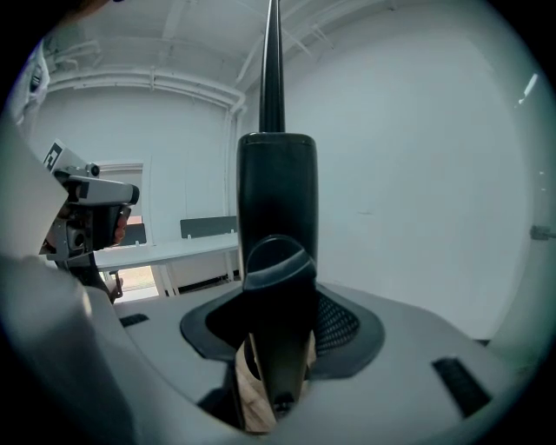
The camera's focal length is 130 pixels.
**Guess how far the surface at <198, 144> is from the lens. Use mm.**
In camera coordinates, the surface at <198, 144> has a depth of 1434 mm.

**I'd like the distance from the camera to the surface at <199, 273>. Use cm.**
The distance from the camera to the surface at <199, 273> is 156.9 cm.

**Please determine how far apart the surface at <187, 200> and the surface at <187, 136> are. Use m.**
The distance of the surface at <187, 200> from the surface at <187, 136> is about 0.852 m.

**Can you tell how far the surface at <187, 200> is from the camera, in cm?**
In this image, the depth of the surface at <187, 200> is roughly 144.0 cm.

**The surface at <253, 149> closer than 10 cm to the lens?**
Yes

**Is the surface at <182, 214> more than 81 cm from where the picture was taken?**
Yes

